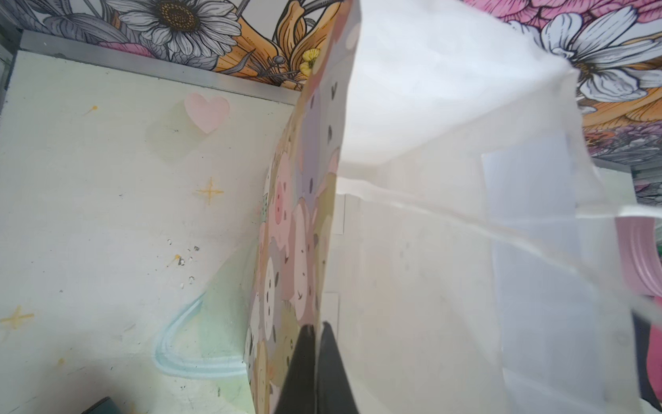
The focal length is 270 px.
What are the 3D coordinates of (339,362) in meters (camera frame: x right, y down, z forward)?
(0.002, 0.041, 0.078)

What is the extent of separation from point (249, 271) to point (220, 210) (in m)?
0.076

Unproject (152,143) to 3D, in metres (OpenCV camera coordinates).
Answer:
(-0.207, -0.069, 0.294)

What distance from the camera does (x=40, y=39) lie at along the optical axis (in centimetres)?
27.2

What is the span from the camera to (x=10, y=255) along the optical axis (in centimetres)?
24.0

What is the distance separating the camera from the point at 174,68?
12.52 inches

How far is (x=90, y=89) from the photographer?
10.97 inches

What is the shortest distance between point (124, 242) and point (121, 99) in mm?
152

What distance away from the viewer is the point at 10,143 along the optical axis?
0.819 ft

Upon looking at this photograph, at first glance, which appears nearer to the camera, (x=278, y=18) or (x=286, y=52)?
(x=278, y=18)

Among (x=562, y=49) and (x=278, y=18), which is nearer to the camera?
(x=278, y=18)

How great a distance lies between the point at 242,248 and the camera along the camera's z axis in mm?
316

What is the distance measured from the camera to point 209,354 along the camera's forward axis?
0.290 meters

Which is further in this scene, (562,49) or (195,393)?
(562,49)

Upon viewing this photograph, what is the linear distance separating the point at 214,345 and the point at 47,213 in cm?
21.0

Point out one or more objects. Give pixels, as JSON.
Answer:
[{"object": "stiff paper bag", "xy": [420, 248]}]

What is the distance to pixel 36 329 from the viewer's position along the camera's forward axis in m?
0.241

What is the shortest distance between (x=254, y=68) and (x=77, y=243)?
0.269 m
